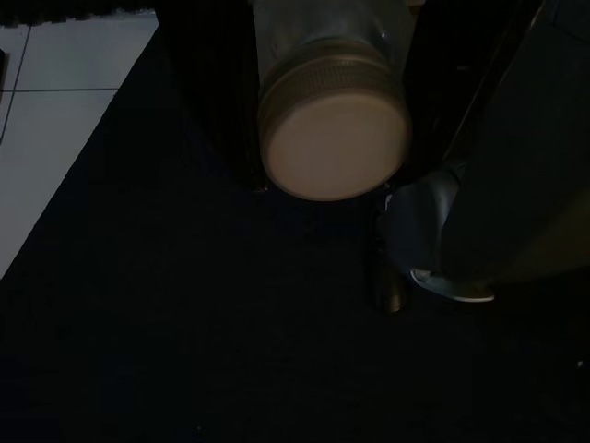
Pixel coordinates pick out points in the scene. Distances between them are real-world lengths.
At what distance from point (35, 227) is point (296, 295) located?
0.471 meters

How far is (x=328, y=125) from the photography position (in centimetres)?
7.3

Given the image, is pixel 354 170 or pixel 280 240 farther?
pixel 280 240

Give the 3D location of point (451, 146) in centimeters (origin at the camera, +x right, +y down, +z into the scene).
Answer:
(3.4, -1.8, 7.9)

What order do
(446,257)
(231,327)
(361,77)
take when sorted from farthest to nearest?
1. (231,327)
2. (446,257)
3. (361,77)

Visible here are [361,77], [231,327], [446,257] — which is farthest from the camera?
[231,327]

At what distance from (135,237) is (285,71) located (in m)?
0.608

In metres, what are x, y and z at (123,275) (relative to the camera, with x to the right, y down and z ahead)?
(-0.284, 0.078, 0.601)

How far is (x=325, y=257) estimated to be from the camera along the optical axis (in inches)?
23.15

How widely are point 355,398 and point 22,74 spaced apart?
83.0 centimetres

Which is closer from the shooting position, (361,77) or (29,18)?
(361,77)

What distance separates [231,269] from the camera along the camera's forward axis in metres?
0.591

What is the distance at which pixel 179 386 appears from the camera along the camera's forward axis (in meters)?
0.555

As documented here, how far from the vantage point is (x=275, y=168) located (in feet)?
0.264

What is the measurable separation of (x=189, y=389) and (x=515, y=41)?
598 mm

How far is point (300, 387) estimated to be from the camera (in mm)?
544

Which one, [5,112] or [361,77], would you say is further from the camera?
[5,112]

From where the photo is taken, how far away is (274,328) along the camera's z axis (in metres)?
0.566

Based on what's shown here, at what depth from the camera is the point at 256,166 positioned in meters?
0.087

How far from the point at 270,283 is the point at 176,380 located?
0.205 meters

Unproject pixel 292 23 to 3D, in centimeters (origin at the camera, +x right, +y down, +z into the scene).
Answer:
(-0.1, -4.5, 7.9)

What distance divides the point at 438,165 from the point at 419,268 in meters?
0.231

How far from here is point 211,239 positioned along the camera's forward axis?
0.605 metres
